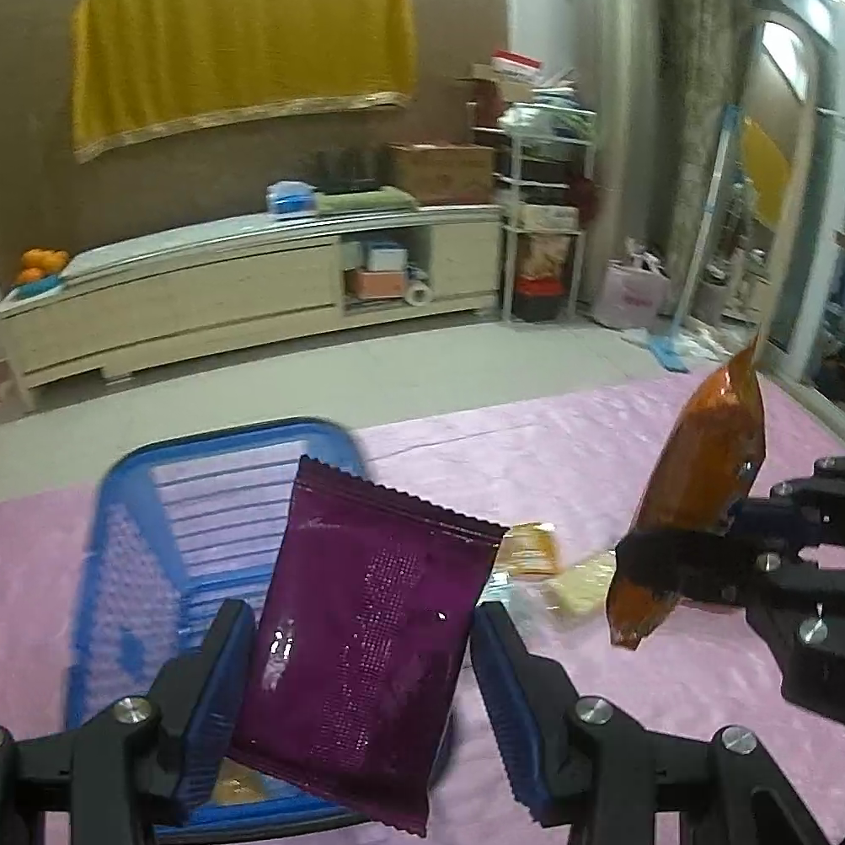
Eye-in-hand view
> How far does the camera sit from the purple pack? (in cm) Format: JSON
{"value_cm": 10.9}
> Could a parallel gripper set to 10 cm close around the purple pack? Format: JSON
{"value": true}
> What's the distance to the basket from the camera position? (in cm) Format: JSON
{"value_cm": 30.9}
